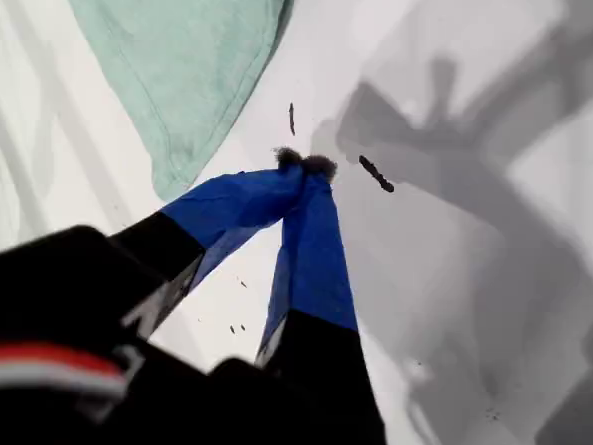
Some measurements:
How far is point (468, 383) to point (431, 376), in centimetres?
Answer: 1.4 cm.
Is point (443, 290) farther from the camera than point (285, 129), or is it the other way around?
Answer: Point (285, 129).
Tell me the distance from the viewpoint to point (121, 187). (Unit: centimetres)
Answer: 31.1 cm.
